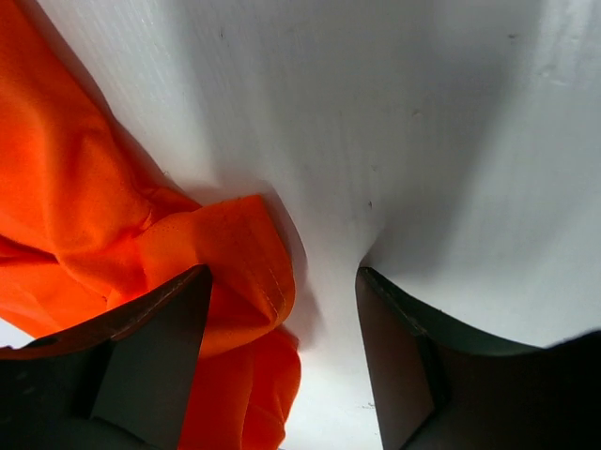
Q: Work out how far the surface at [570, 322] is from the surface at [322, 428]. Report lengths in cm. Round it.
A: 29
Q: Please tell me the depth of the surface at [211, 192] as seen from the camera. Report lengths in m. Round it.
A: 0.13
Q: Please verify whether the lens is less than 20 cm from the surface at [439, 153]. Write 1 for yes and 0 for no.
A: 1
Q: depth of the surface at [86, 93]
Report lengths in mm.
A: 114
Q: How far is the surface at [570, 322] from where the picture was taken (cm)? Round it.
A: 14
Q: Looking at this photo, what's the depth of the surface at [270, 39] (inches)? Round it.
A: 3
